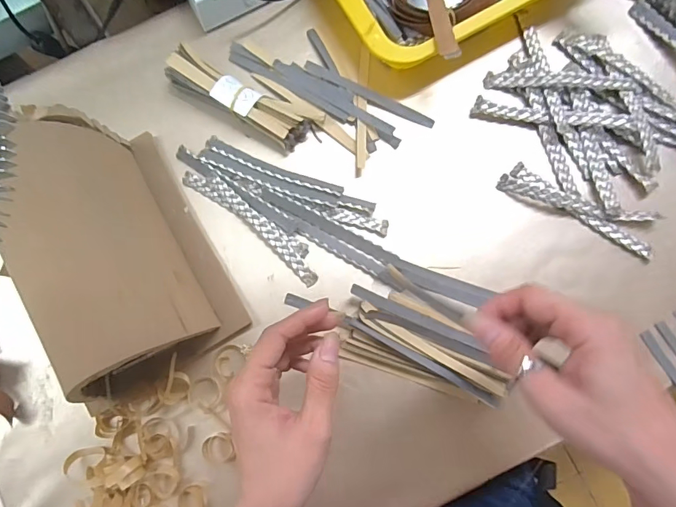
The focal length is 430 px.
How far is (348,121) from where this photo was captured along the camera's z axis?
1.345ft

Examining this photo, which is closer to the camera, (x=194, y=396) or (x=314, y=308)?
(x=314, y=308)

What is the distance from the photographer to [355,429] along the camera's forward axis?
1.168 feet

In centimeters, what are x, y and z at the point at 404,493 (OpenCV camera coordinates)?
(5.4, 19.9, 35.1)

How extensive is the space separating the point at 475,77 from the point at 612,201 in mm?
163

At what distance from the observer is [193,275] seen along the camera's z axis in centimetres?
35.8

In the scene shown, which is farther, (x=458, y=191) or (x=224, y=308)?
(x=458, y=191)

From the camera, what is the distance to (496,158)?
412 millimetres

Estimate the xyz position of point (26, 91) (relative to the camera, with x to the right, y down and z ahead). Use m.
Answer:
(-0.299, -0.155, 0.391)

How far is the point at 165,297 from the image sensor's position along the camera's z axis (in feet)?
0.994

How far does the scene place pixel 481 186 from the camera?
410 millimetres

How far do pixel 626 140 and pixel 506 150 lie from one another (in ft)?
0.338

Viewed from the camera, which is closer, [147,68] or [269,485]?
[269,485]

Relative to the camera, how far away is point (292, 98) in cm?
41.5

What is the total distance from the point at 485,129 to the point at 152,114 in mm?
313

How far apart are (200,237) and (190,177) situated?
6.0cm

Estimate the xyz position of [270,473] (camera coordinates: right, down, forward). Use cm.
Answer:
(-3.9, 12.8, 23.9)

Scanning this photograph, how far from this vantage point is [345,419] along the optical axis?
35.5 centimetres

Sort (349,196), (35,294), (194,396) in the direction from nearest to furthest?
(35,294), (194,396), (349,196)

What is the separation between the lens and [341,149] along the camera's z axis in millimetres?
406

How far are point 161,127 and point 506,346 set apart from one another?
1.139ft

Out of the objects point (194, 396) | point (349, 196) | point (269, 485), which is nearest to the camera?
point (269, 485)

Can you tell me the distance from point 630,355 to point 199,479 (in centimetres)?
31.5
